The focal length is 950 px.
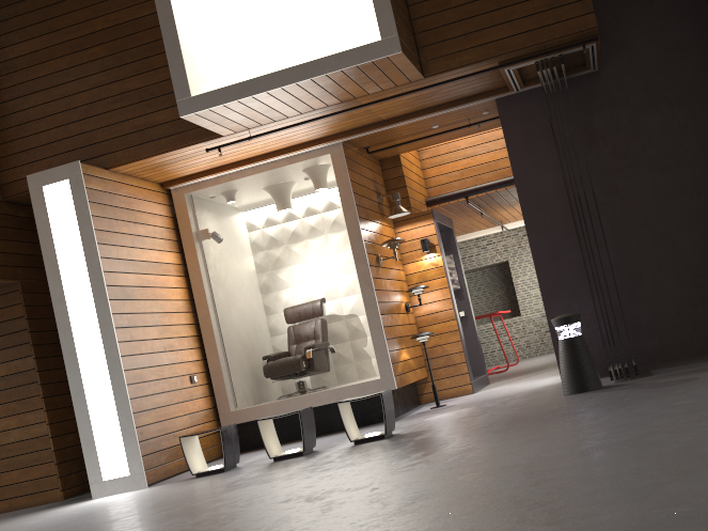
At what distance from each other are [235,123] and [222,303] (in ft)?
9.00

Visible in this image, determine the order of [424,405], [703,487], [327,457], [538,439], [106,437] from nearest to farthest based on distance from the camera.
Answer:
[703,487] → [538,439] → [327,457] → [106,437] → [424,405]

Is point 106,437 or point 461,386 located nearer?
point 106,437

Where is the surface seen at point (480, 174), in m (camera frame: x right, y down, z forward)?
(1.72, -1.24, 12.89)

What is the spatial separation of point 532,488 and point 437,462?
1.69m

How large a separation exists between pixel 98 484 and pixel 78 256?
2.11 m

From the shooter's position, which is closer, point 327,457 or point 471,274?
point 327,457

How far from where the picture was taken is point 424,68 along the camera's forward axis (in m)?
8.62

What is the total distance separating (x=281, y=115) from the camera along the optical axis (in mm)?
8860

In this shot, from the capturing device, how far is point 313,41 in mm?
9751

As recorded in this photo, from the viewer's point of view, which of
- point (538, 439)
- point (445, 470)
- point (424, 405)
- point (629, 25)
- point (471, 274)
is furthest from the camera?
point (471, 274)

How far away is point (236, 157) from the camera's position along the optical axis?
1007cm

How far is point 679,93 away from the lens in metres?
9.35

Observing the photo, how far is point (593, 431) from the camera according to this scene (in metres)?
5.37

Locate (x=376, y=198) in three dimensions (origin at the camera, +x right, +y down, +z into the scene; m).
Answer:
(0.27, -0.79, 11.14)

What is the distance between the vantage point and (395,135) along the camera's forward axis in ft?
34.8

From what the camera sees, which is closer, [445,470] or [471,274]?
[445,470]

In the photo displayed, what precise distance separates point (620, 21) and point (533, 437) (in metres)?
5.44

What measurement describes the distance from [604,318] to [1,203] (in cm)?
606

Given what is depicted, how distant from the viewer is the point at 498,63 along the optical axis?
863 centimetres

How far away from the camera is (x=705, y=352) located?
9182 mm

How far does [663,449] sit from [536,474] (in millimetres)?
586

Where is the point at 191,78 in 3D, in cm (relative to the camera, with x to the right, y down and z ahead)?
(-140, -161, 832)
